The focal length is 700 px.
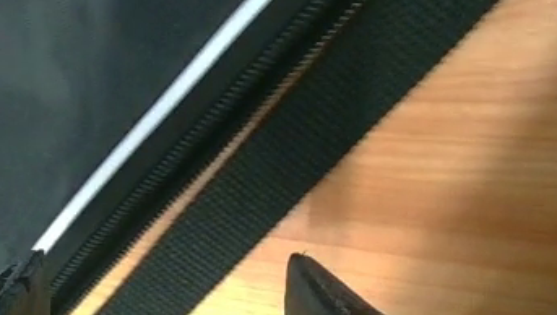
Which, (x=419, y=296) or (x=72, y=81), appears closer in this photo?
(x=72, y=81)

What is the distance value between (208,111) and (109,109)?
0.83 inches

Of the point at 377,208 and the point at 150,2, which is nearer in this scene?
the point at 150,2

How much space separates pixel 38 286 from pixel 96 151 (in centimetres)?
3.5

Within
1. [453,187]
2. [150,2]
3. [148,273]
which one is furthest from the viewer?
[148,273]

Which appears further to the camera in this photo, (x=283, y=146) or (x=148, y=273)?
(x=148, y=273)

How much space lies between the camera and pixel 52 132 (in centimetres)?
14.8

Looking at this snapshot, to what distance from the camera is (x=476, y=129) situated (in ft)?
0.482

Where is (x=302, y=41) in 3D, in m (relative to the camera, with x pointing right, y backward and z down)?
(0.004, -0.136, -0.022)

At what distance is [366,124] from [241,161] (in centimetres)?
2.8

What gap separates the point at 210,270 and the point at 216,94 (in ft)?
0.165

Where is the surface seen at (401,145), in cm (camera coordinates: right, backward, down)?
(2.5, -15.1, -0.2)

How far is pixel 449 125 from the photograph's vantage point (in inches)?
5.81

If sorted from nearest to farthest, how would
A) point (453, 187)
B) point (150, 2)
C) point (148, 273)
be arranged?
point (150, 2), point (453, 187), point (148, 273)

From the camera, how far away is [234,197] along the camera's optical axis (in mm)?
161

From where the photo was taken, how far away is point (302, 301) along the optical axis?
12.9cm

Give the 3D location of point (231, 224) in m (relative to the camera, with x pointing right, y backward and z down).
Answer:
(-0.011, -0.164, 0.016)

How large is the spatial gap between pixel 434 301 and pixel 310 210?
0.035 metres

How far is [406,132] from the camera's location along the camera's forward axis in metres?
0.149

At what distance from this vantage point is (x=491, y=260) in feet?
0.522

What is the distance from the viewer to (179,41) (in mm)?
136

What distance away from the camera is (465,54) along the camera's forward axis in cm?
14.1
